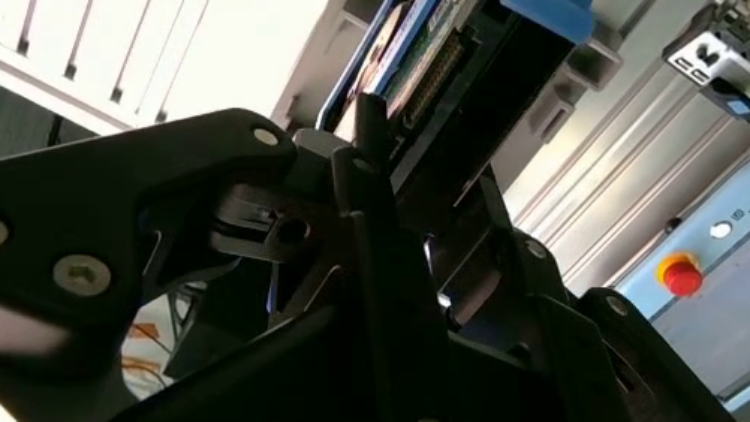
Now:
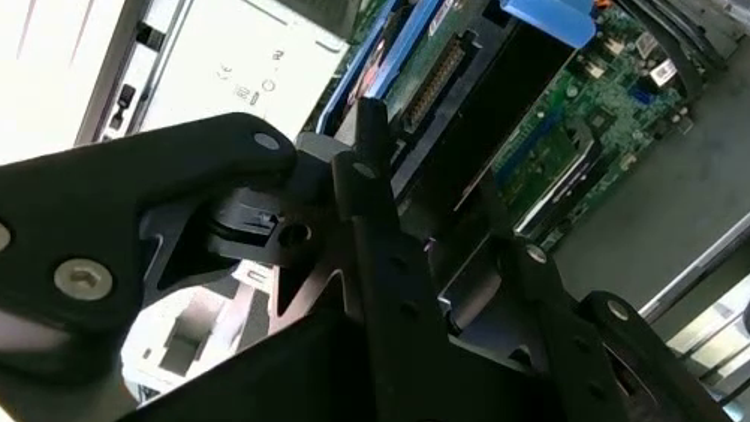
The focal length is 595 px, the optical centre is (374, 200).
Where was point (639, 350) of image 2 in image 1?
on the gripper
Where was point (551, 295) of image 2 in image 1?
on the gripper
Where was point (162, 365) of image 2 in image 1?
hidden
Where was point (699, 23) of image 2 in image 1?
out of view
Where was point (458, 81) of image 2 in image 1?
moved
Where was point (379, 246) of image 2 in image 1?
on the gripper
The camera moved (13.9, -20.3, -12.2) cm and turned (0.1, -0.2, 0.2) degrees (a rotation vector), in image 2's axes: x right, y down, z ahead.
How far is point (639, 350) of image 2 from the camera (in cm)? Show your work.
In image 1: it moves with the camera, so can't triangulate
Depth ≈ 10.9 cm
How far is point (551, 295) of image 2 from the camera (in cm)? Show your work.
In image 1: it moves with the camera, so can't triangulate
Depth ≈ 11.1 cm
